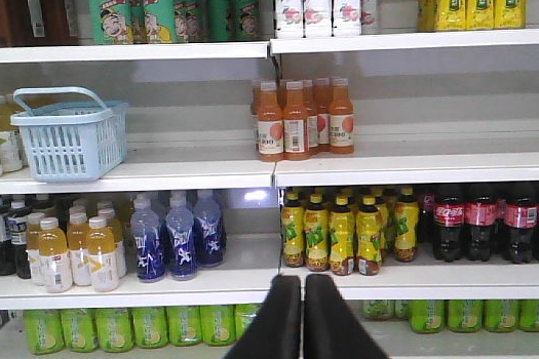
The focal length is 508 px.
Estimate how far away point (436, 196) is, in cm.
134.1
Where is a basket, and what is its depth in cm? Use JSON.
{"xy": [70, 139], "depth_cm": 111.0}
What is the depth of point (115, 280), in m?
1.27
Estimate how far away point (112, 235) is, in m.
1.26
